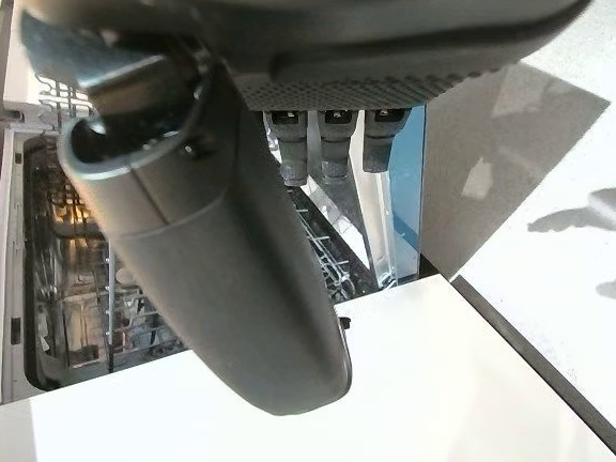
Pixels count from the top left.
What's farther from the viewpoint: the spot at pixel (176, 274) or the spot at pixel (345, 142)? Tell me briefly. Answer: The spot at pixel (345, 142), I'd say.
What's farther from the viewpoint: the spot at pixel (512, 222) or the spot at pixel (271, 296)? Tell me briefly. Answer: The spot at pixel (512, 222), I'd say.
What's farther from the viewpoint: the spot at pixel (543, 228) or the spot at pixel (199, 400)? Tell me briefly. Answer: The spot at pixel (543, 228), I'd say.
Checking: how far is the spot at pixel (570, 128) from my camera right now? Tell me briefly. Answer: Around 50.5 centimetres.
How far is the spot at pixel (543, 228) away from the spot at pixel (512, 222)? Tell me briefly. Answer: It comes to 5.0 centimetres.
